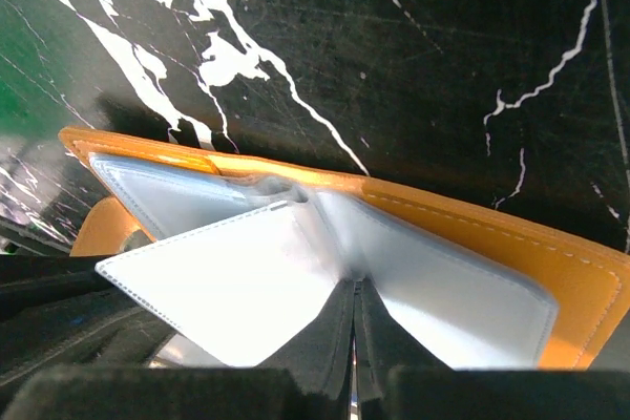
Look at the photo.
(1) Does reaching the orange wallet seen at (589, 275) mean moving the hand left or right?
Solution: right
